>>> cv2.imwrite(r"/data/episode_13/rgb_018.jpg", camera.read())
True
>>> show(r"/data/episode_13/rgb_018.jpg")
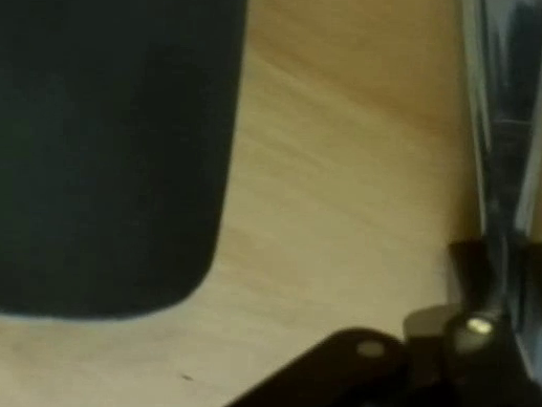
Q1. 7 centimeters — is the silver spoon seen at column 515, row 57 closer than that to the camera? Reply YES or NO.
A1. NO.

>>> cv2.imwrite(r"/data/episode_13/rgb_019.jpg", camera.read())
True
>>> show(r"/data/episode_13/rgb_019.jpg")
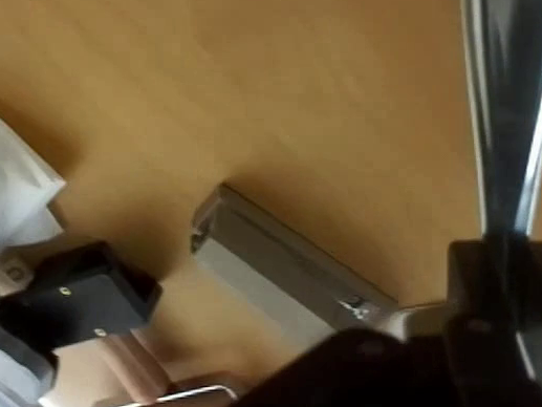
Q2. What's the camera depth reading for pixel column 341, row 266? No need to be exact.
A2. Around 50 centimeters.

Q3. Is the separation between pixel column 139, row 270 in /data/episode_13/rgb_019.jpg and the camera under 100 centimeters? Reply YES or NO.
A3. YES.

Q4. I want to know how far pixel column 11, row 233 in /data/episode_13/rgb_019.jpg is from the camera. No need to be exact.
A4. Roughly 51 centimeters from the viewpoint.

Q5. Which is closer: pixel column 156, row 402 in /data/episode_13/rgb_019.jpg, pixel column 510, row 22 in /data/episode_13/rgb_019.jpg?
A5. Pixel column 510, row 22 in /data/episode_13/rgb_019.jpg is closest.

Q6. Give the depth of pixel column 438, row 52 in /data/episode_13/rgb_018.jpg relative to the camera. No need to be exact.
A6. About 15 centimeters.

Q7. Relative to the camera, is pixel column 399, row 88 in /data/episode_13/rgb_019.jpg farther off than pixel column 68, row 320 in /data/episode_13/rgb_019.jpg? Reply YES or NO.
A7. NO.

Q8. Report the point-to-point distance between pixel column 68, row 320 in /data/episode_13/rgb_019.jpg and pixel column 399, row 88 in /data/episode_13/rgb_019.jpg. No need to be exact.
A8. About 26 centimeters, straight-line.

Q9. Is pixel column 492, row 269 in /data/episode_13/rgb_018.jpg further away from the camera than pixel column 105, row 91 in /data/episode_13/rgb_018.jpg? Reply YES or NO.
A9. YES.

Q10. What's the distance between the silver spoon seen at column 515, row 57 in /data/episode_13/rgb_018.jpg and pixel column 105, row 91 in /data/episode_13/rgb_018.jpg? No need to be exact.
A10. They're about 7 centimeters apart.

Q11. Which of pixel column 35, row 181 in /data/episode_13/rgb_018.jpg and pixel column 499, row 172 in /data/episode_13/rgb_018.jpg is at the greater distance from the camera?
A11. Pixel column 499, row 172 in /data/episode_13/rgb_018.jpg sits farther back.

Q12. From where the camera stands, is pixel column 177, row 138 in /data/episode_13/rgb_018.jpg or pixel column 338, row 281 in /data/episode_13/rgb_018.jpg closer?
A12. I'd say pixel column 177, row 138 in /data/episode_13/rgb_018.jpg.

